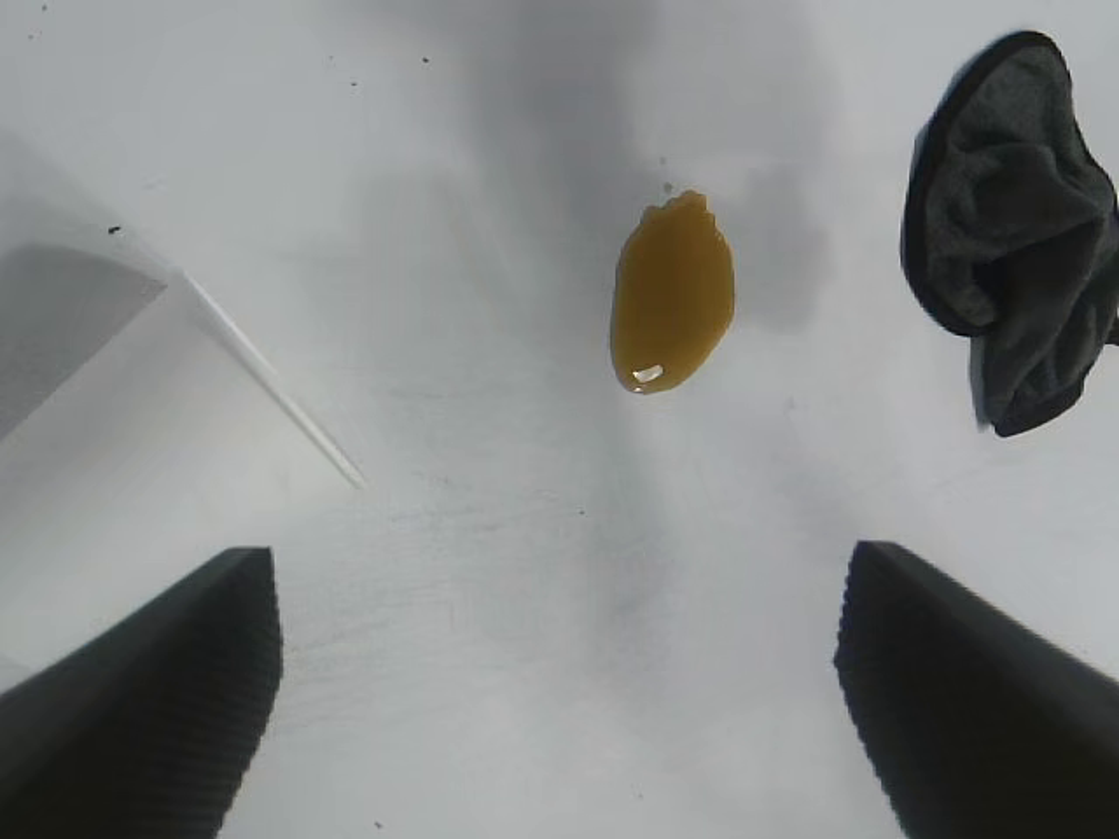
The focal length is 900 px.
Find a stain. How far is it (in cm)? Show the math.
Location: (672, 292)
Edge pixels: (673, 198), (673, 388)
Size in the image = 388 - 198 = 190 px
Actual size ≈ 6.8 cm
Depth = focal length * actual size / size in the image = 900 * 6.8 / 190 = 32.2 cm
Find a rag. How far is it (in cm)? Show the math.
Location: (1018, 226)
Edge pixels: (951, 83), (1075, 400)
Size in the image = sqrt((1075 - 951)^2 + (400 - 83)^2) = 340 px
Actual size ≈ 14.9 cm
Depth = focal length * actual size / size in the image = 900 * 14.9 / 340 = 39.4 cm
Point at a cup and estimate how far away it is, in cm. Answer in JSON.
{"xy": [79, 313], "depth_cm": 23.4}
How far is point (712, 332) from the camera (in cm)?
33.4
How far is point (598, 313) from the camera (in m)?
0.310
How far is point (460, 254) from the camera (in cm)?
28.3
